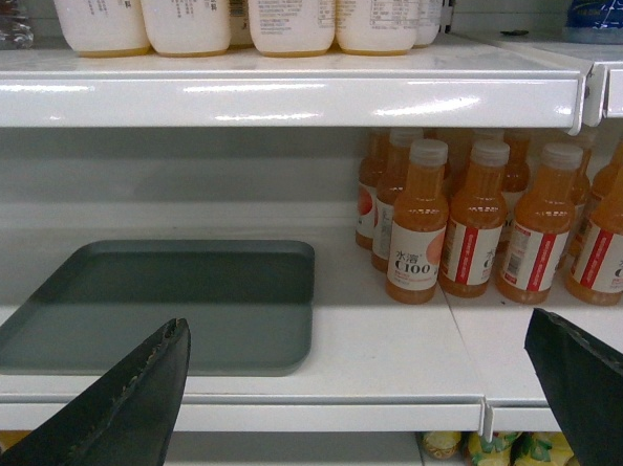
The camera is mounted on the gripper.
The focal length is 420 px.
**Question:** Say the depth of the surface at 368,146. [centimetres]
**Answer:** 57.8cm

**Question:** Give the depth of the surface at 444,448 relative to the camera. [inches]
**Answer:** 23.8in

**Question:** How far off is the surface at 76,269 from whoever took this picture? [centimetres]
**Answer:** 58.1cm

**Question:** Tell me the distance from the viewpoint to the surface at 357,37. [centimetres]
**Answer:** 31.2cm

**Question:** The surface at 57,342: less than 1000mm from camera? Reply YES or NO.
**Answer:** YES

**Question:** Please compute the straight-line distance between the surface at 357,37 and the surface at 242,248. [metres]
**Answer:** 0.373m

